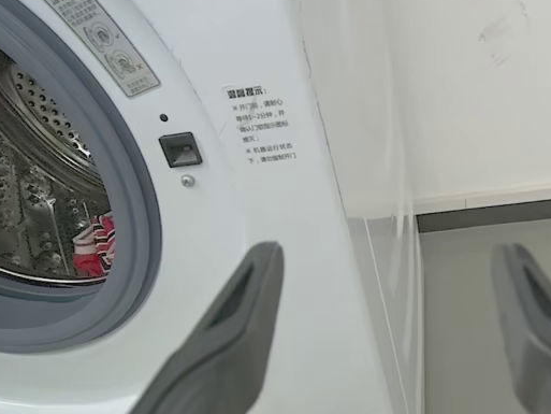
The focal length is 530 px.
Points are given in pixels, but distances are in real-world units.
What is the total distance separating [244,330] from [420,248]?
95.1 centimetres

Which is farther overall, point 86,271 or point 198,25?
point 86,271

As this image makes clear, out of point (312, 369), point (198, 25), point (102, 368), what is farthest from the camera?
point (102, 368)

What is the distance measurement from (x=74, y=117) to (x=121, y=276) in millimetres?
128

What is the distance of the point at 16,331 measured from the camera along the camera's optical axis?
504 mm

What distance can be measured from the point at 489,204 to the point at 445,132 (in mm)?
167

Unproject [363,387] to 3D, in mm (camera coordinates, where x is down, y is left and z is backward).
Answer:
(146, -70, -420)

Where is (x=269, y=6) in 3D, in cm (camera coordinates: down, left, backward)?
(-10.2, 0.3, -27.9)

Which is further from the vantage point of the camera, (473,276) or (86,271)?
(473,276)

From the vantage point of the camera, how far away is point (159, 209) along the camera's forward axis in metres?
0.394

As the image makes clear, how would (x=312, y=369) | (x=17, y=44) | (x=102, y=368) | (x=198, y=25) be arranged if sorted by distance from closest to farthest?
1. (x=198, y=25)
2. (x=17, y=44)
3. (x=312, y=369)
4. (x=102, y=368)

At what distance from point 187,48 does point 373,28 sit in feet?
1.099

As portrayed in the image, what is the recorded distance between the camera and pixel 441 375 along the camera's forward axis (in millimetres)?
724

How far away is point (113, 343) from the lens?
48.3cm

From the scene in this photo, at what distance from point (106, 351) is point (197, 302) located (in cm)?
11.8

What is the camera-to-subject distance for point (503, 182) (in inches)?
36.62

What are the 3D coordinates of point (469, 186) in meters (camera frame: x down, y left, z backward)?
(-0.041, -0.361, -0.955)

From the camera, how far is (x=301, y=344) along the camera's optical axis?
406 mm

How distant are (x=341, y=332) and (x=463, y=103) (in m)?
0.616

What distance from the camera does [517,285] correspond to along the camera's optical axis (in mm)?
93

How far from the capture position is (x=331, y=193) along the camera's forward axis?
12.96 inches

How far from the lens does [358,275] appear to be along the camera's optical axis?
1.184 feet

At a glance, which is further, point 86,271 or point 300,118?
point 86,271
